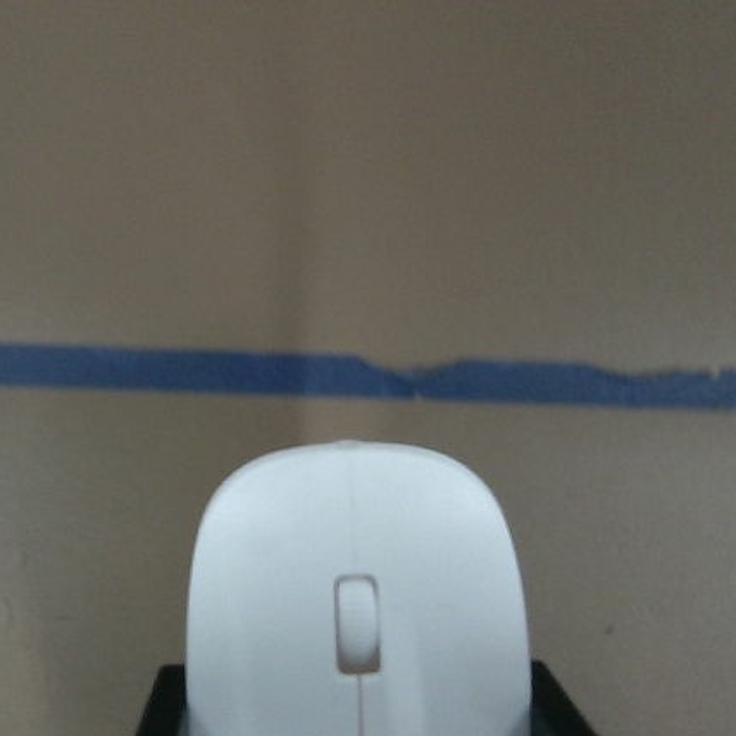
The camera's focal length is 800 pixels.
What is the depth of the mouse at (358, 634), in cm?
13.9
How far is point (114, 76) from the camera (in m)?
0.18
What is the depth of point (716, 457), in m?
0.20
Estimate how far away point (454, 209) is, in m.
0.19
